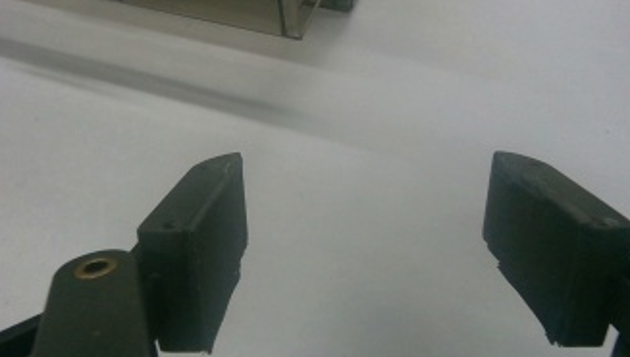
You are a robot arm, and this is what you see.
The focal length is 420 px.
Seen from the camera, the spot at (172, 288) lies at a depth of 7.2 centimetres.
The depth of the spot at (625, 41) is 21.0 centimetres.
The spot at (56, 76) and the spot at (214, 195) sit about 16.7 centimetres from each other.
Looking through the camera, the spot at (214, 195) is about 8.3 centimetres away.
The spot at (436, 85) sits 19.5 centimetres from the camera.
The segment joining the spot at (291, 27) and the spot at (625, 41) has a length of 17.8 centimetres.
